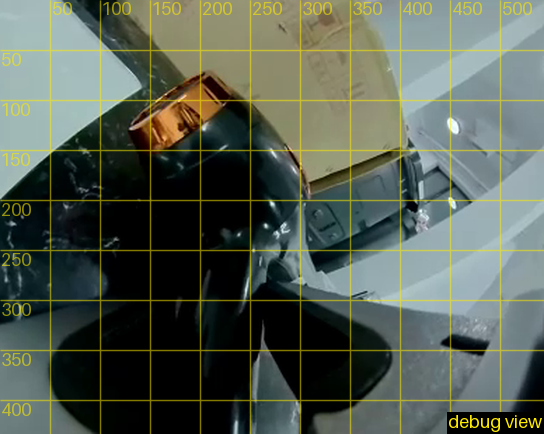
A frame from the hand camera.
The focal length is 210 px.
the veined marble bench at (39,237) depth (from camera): 2.3 inches
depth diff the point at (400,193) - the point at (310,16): 30.5 inches
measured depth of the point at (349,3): 8.0 inches
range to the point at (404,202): 41.4 inches
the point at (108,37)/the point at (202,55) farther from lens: the point at (202,55)
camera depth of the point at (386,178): 35.6 inches
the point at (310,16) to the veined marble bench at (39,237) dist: 14.4 inches
